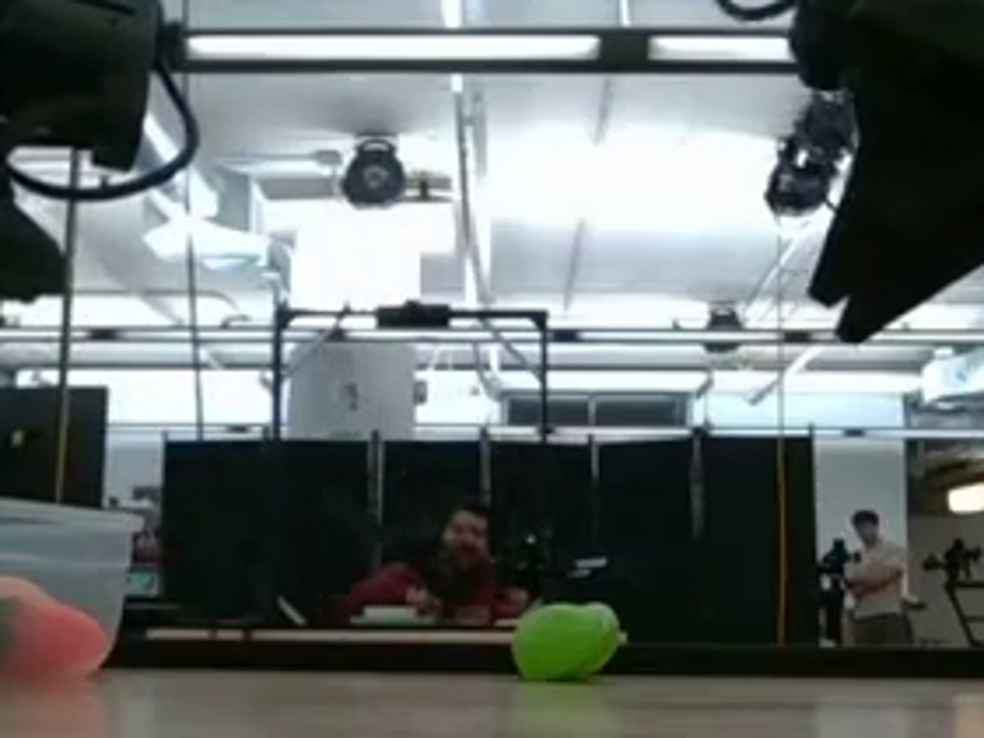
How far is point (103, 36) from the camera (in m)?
0.48
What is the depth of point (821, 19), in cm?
44.6
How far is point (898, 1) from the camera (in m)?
0.36
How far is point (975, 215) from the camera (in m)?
0.47
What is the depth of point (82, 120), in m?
0.50
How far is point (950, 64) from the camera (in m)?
0.36
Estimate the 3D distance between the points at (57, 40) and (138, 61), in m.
0.03
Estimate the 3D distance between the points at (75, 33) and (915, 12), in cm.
33.3
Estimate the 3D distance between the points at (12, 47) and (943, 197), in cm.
37.1
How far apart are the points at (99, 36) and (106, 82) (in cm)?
1.9
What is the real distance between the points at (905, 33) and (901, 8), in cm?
0.8
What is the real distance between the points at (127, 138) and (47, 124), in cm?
3.4
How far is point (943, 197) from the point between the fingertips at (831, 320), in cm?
7.1
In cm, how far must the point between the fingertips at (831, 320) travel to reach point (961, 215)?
7.7
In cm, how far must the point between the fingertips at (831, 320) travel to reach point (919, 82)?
9.8
